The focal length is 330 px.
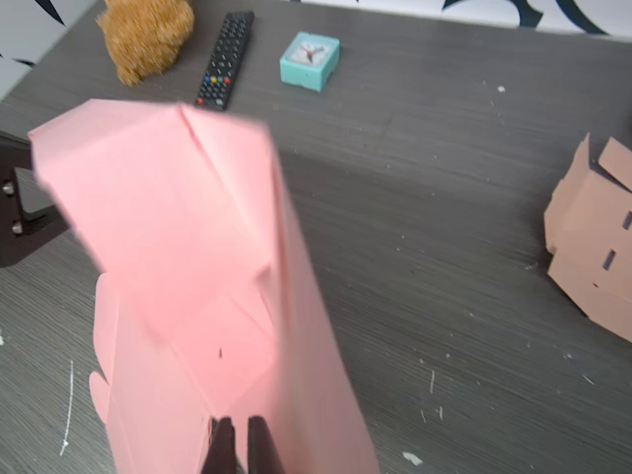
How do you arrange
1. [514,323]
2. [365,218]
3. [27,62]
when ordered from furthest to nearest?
1. [27,62]
2. [365,218]
3. [514,323]

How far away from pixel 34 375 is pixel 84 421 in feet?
0.256

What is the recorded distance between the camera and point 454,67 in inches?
18.22

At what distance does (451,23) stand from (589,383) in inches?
16.82

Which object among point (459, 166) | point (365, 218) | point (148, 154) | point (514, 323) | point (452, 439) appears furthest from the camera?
point (459, 166)

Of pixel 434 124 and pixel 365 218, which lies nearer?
pixel 365 218

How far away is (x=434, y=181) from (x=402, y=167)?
0.112ft

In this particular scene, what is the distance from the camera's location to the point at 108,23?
0.413 m

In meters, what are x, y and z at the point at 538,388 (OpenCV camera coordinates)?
(0.165, 0.110, 0.296)

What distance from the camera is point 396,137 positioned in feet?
1.349

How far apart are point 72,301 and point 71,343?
4.5 centimetres

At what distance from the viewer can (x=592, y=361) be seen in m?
0.307

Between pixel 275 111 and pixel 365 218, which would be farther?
pixel 275 111

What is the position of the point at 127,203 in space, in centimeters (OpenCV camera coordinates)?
(-4.4, -0.7, 7.0)

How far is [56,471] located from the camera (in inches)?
9.60

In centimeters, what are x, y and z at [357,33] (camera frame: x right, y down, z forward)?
(5.3, -27.2, 50.2)

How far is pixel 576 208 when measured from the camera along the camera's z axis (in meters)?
0.355

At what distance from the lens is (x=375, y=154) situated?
15.78 inches

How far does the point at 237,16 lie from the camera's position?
493 millimetres

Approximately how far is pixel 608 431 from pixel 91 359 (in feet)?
1.395

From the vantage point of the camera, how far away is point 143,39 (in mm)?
409

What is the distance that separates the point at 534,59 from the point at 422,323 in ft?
1.140

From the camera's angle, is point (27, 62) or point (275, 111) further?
point (27, 62)
